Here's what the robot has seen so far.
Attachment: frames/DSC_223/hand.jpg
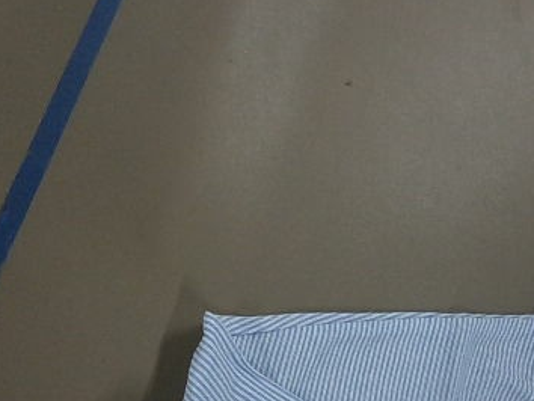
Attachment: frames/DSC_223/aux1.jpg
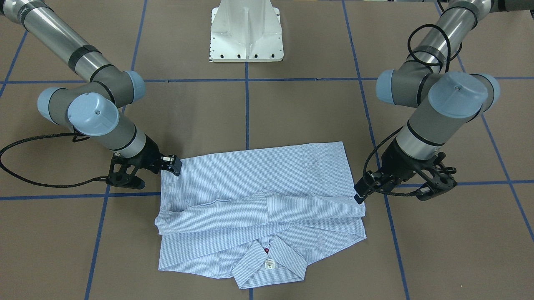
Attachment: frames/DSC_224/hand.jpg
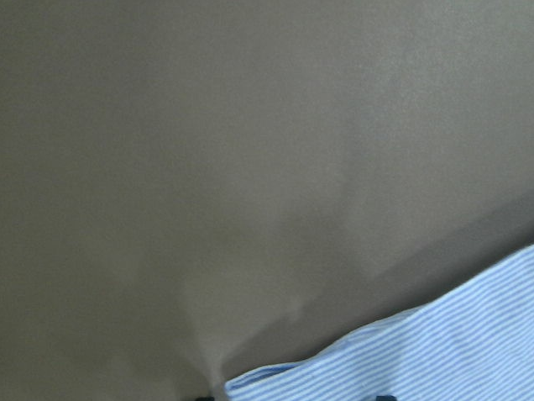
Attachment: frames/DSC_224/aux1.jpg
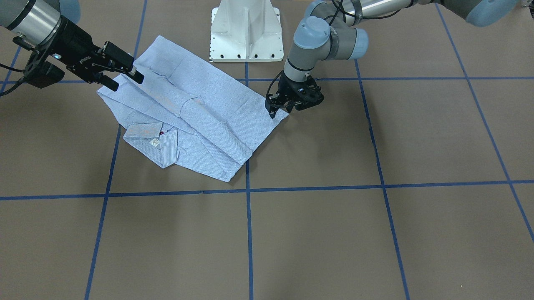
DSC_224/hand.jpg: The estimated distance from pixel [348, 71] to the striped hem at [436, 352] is 11.7 centimetres.
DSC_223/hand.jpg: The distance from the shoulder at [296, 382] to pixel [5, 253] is 13.5 centimetres.
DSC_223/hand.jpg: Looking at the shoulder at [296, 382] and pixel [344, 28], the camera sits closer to the shoulder at [296, 382].
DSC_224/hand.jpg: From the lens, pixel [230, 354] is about 14.9 centimetres away.
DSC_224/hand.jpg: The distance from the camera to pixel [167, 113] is 14.7 centimetres.
